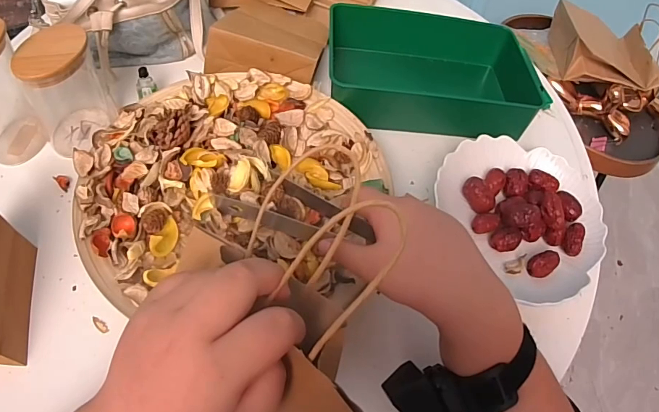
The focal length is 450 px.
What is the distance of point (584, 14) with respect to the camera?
764mm

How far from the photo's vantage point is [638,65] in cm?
72.8

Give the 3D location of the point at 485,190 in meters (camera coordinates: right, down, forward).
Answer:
(0.153, -0.013, 0.417)

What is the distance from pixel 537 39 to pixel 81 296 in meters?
0.967

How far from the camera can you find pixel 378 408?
1.104 feet

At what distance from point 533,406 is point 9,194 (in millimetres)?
536

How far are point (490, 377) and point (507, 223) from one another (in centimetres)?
17.7

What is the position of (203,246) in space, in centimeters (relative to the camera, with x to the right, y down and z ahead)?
(-7.6, 2.5, 26.2)

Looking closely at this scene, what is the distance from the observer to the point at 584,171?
1.631 ft

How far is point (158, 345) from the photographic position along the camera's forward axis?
17.9 centimetres

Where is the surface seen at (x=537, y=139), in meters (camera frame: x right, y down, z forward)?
(0.272, -0.082, 0.531)

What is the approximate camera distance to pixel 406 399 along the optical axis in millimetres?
286

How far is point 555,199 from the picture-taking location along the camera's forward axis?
15.83 inches

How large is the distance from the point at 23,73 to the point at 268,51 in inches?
10.06

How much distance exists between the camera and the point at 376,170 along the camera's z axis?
1.370 feet

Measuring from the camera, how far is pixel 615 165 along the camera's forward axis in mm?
711

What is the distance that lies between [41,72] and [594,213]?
0.573 m

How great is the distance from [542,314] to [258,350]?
31.5 cm
